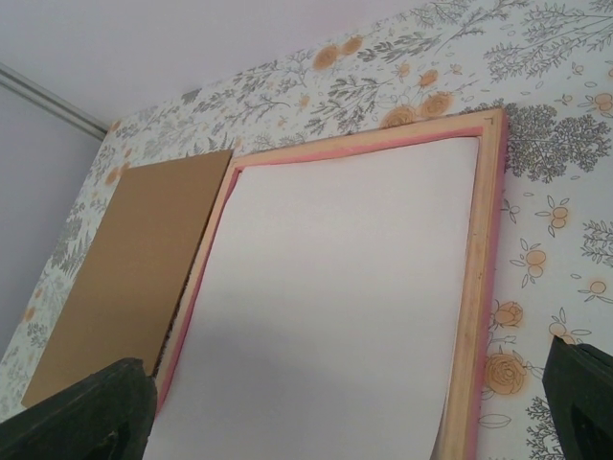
(1) Tell me the distance between the camera and the point at 231,209. Answer in a sentence.
Solution: Relative to the camera, the point at 231,209 sits at a depth of 51.6 centimetres.
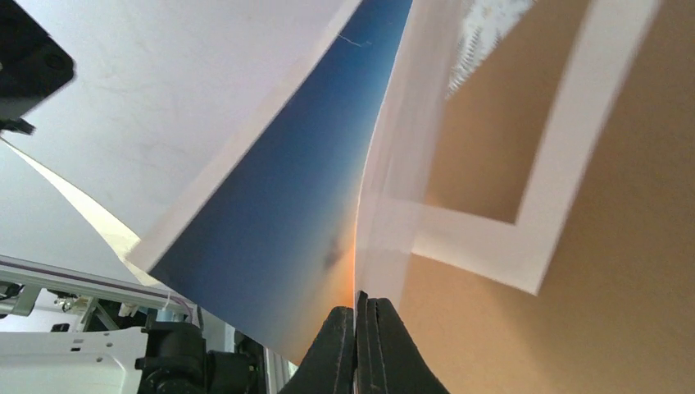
(2) Tell me the distance between the camera and the point at 69,28. Answer in a sentence.
Solution: Relative to the camera, the point at 69,28 sits at a depth of 44.8 centimetres.
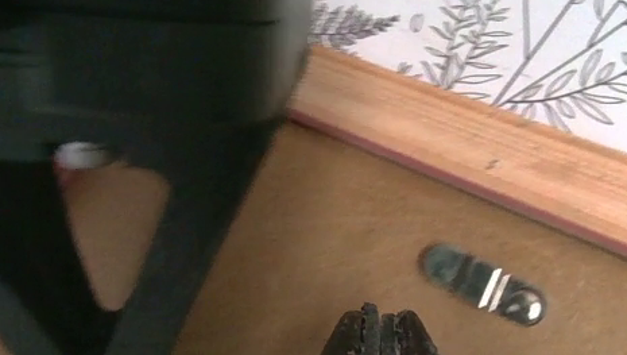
(3) Tell me the distance between the camera and the point at 589,182. Answer in a sentence.
Solution: Relative to the camera, the point at 589,182 sits at a depth of 10.1 centimetres.
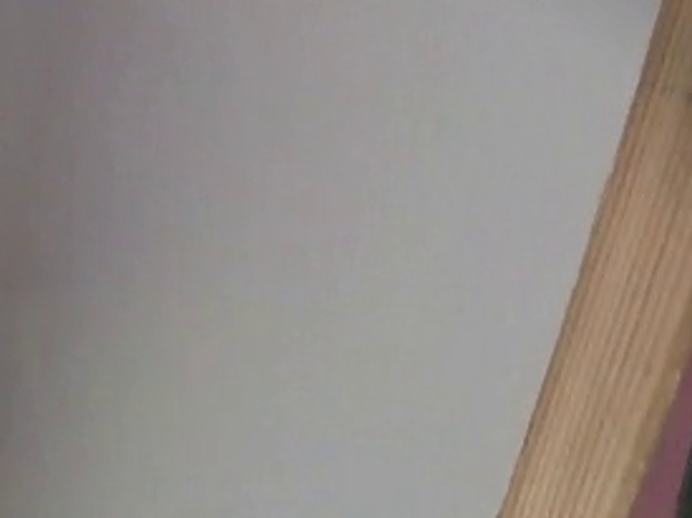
(4) Tell me the distance between the camera and the point at 6,64. Answer in a sentence.
Solution: Relative to the camera, the point at 6,64 sits at a depth of 29.3 centimetres.
